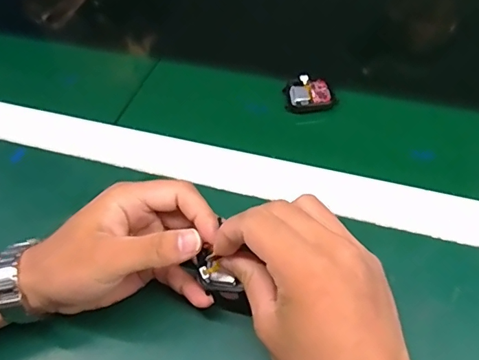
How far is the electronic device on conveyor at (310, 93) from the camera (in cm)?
44.1
